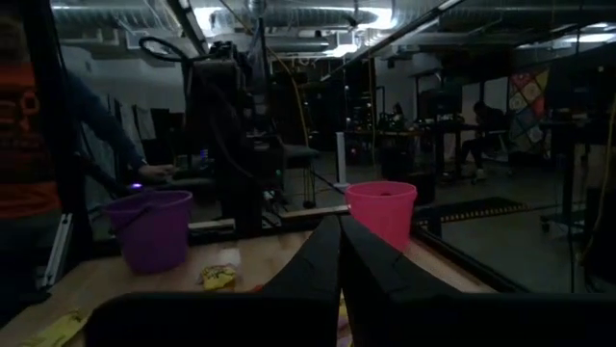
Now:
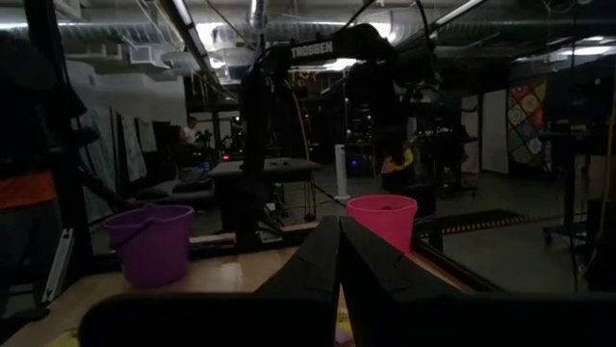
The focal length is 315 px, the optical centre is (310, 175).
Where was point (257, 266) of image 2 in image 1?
[256, 252]
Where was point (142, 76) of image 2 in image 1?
[140, 62]
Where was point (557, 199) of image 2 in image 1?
[556, 187]
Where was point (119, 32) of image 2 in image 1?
[115, 16]
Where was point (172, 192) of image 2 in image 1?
[172, 179]
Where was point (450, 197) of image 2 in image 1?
[450, 185]
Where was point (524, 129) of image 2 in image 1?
[524, 118]
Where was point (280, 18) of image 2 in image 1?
[279, 3]
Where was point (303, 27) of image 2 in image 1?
[303, 12]
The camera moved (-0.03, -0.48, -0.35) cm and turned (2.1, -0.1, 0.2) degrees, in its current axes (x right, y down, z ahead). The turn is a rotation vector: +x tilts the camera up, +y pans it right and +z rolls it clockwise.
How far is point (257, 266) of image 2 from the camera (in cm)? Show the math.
In image 1: (256, 252)
Lens distortion: small
Without the rotation = (256, 252) rotated by (-2.1, 0.1, -0.2) degrees = (256, 265)
Disparity in x = 256 - 257 = -1 px, too small to triangulate
Estimated depth ≈ 67.2 cm
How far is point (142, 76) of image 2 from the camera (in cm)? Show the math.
In image 1: (140, 62)
Lens distortion: small
Without the rotation = (140, 62) rotated by (-2.1, 0.1, -0.2) degrees = (142, 76)
Disparity in x = 142 - 142 = 0 px, too small to triangulate
Estimated depth ≈ 501.7 cm
